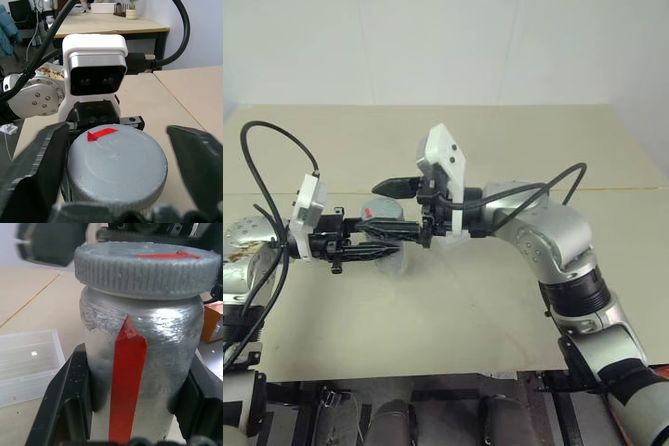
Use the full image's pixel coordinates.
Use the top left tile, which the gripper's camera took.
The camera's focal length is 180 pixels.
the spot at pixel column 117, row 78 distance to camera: 5.8 inches
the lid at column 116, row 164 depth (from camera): 3.3 inches
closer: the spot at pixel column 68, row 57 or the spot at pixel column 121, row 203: the spot at pixel column 121, row 203
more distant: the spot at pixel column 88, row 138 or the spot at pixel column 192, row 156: the spot at pixel column 88, row 138
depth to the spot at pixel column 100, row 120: 6.0 inches
